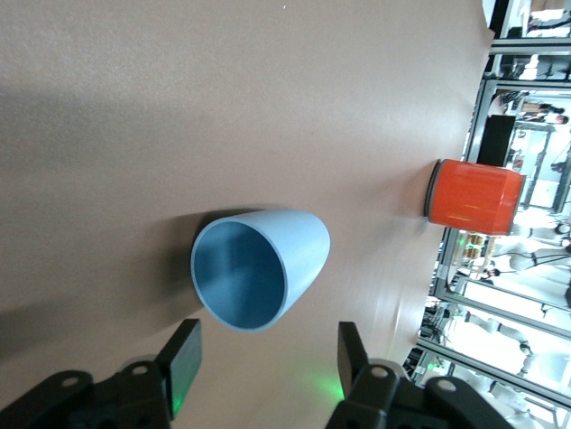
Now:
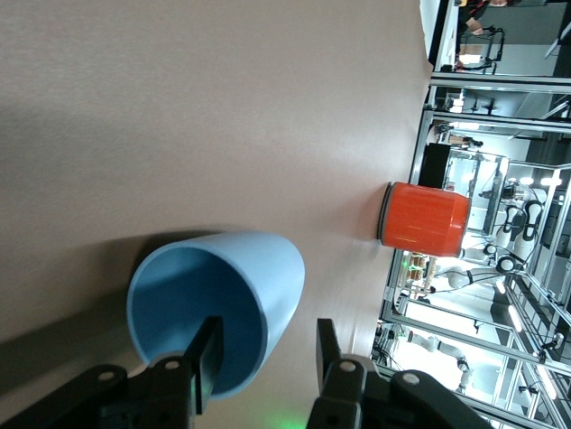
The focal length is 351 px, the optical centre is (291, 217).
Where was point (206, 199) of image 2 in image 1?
[248, 183]
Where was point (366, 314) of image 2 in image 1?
[413, 290]
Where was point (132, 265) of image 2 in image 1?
[193, 234]
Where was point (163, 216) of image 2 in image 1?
[215, 197]
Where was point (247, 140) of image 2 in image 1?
[283, 133]
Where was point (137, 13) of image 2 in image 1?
[193, 49]
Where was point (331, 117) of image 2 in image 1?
[367, 103]
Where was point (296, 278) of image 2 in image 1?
[320, 247]
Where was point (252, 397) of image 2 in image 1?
[292, 349]
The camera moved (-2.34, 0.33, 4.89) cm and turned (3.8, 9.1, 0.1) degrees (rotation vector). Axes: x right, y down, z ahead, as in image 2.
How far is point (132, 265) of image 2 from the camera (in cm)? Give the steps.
In image 1: (193, 234)
Lens distortion: small
Corrected for the turn = (193, 234) rotated by (-3.8, -9.1, -0.1) degrees = (129, 259)
Shift in y = 259 - 265 = -6 px, too small to triangulate
Estimated depth: about 17.5 cm
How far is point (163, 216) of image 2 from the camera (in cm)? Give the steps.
In image 1: (215, 197)
Lens distortion: small
Corrected for the turn = (215, 197) rotated by (-3.8, -9.1, -0.1) degrees = (154, 220)
Shift in x = 154 - 163 = -9 px, too small to triangulate
Estimated depth: about 18.9 cm
